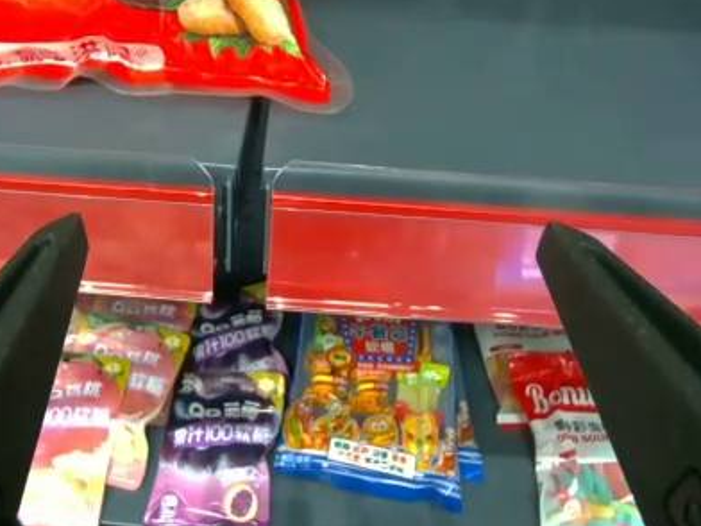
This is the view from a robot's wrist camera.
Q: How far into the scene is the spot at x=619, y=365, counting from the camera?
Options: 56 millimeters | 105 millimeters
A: 105 millimeters
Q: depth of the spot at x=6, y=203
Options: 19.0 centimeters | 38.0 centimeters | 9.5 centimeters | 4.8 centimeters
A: 19.0 centimeters
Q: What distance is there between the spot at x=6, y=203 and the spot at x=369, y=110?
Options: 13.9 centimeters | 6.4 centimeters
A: 13.9 centimeters
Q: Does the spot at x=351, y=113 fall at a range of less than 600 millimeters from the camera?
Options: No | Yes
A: Yes
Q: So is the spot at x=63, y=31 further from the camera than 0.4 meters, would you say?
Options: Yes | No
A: No
